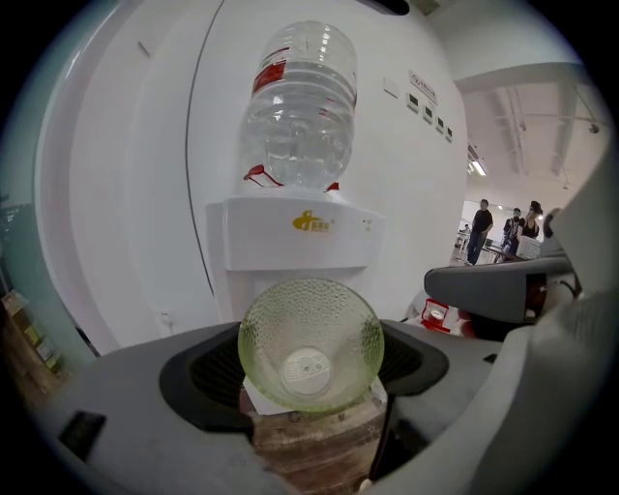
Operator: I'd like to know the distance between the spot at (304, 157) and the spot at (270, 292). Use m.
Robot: 0.248 meters
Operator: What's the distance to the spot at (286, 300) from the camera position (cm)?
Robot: 9.7 centimeters
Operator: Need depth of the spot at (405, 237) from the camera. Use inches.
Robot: 27.3 inches
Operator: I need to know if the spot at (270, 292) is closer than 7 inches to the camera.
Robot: yes
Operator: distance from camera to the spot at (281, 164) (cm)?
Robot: 24.5 centimeters
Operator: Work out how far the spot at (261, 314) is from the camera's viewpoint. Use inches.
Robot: 3.5 inches
